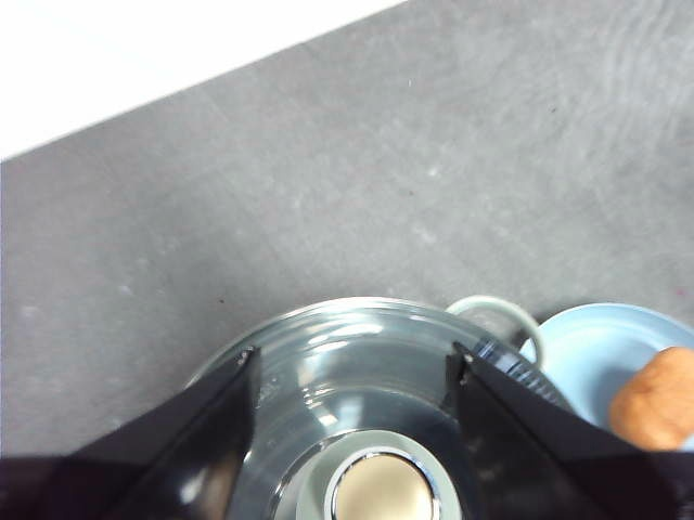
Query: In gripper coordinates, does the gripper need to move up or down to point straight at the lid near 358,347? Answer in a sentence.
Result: You'd move down.
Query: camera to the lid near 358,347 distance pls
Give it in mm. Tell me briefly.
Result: 296 mm.
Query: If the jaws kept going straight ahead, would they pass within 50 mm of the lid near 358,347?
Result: no
